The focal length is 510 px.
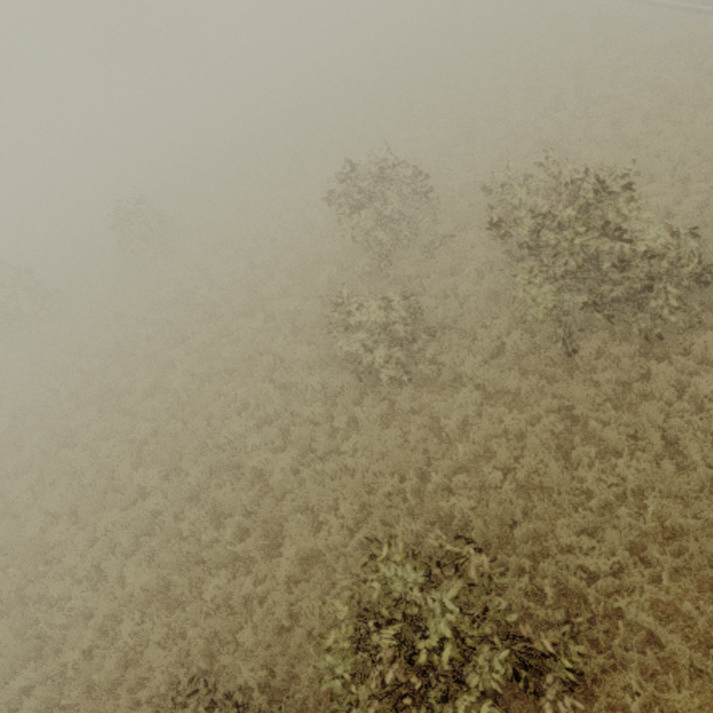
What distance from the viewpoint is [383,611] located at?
593cm

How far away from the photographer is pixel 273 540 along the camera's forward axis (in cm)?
1026

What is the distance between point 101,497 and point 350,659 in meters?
9.22

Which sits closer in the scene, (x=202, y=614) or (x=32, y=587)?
(x=202, y=614)

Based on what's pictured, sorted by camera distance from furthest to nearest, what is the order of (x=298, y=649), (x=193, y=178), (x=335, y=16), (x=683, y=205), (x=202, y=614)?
(x=335, y=16) > (x=193, y=178) > (x=683, y=205) > (x=202, y=614) > (x=298, y=649)

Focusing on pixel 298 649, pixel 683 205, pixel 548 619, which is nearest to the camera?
pixel 548 619

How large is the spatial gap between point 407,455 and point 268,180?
18546 mm

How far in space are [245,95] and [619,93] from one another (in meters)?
32.1

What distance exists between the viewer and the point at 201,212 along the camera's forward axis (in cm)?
2473

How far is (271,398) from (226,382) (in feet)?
6.35

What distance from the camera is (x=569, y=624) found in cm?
696

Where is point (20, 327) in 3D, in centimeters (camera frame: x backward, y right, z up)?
(-2336, -1510, 136)

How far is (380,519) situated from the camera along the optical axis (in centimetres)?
947

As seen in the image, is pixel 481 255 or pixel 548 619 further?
pixel 481 255

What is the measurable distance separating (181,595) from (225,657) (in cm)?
197

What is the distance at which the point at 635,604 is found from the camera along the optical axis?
682 centimetres

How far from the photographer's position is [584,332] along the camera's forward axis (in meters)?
10.4

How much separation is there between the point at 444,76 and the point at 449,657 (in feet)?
83.7

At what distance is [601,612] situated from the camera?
23.1 ft

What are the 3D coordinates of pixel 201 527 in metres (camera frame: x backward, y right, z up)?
(-10.65, -3.13, -3.43)

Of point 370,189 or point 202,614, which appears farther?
point 370,189
